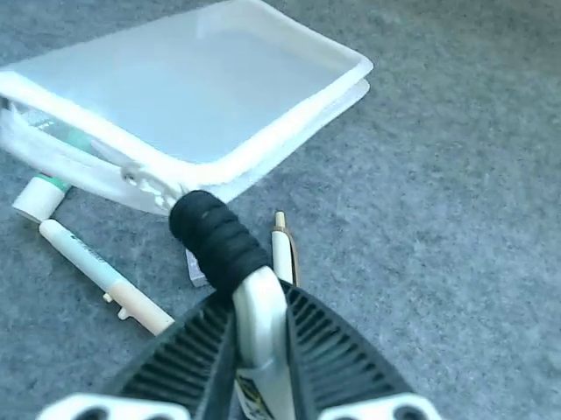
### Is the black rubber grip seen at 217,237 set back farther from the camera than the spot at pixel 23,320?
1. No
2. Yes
1. No

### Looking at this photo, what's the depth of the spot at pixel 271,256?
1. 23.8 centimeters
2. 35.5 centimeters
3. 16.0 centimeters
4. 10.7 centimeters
1. 23.8 centimeters

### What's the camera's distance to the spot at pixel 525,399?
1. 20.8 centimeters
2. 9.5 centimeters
1. 20.8 centimeters

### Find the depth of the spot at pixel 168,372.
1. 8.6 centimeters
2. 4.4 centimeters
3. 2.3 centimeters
1. 8.6 centimeters

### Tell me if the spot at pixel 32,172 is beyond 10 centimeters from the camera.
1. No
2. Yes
2. Yes

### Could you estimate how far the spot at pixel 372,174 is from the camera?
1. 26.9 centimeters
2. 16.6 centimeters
1. 26.9 centimeters

